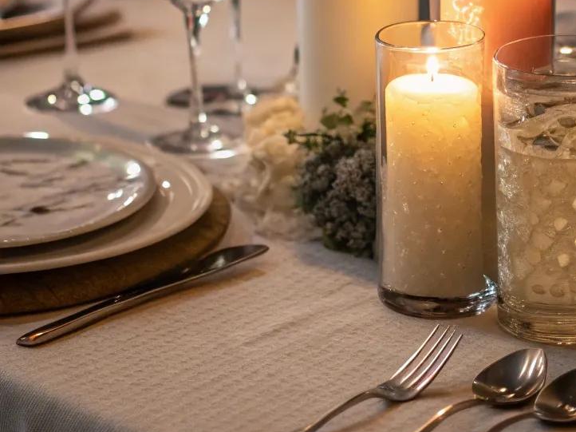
Question: Depth to the dinner knife, please. [metres]
Answer: 1.33 metres

